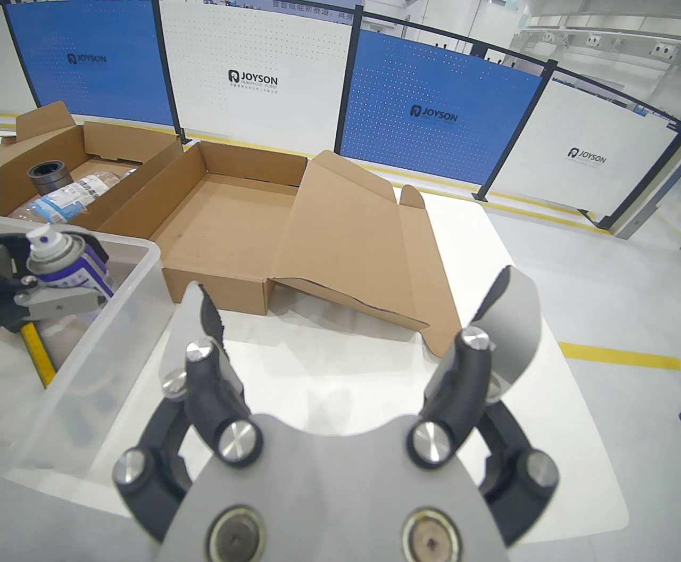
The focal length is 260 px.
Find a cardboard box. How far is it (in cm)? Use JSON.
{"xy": [227, 217], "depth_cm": 43.4}
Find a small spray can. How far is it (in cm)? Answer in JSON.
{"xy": [62, 260], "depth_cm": 18.2}
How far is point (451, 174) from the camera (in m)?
2.470
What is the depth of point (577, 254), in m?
2.065
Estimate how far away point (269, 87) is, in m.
2.063
